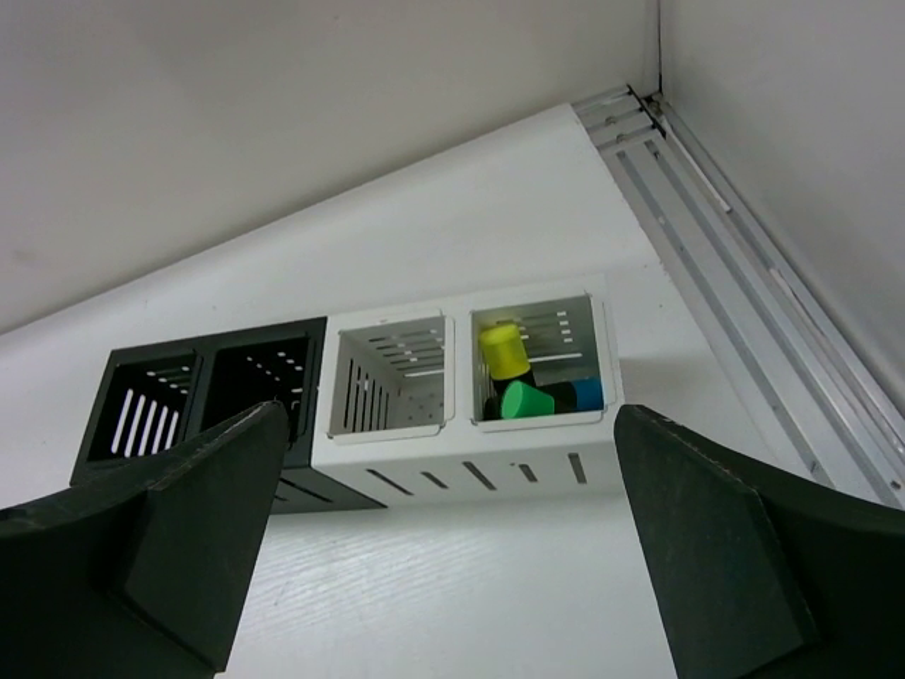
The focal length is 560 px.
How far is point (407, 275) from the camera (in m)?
0.546
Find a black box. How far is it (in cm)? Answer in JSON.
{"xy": [164, 392], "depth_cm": 45.4}
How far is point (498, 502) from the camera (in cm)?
41.9
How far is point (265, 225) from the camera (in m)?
0.641
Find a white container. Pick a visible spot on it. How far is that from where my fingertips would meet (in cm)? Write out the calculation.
Where the fingertips would meet: at (447, 415), depth ≈ 14.9 cm
White container: at (450, 456), depth ≈ 31.5 cm
Ahead = object depth - fingertip depth = 31.5 - 14.9 = 16.6 cm
Right of the fingertips ≈ 0.1 cm
Down from the fingertips ≈ 4.6 cm
Straight-line distance = sqrt(ahead^2 + right^2 + down^2) = sqrt(16.6^2 + 0.1^2 + 4.6^2) = 17.2 cm
